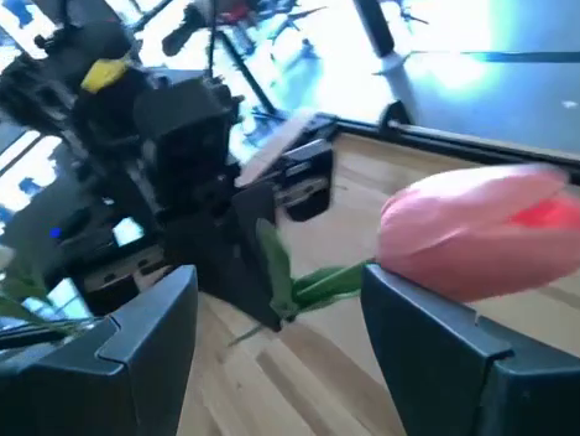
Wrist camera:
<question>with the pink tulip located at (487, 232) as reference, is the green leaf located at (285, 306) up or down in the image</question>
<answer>Down</answer>
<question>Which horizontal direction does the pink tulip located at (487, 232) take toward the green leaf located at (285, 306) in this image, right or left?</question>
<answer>Left</answer>
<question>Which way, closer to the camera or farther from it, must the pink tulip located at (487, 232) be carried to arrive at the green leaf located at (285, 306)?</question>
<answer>Farther</answer>
